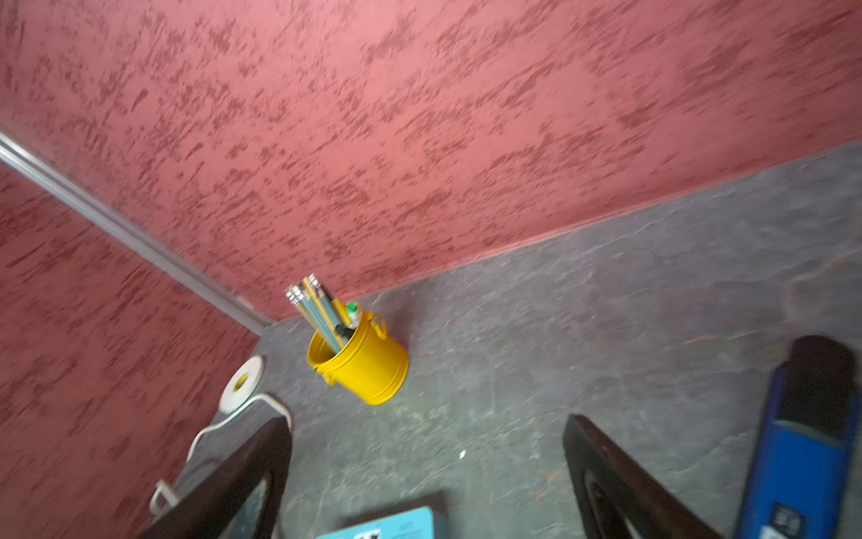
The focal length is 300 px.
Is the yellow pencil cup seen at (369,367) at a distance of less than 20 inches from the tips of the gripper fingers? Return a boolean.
True
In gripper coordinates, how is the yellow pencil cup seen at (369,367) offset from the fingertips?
3.1 inches left, 8.4 inches down, 9.7 inches forward
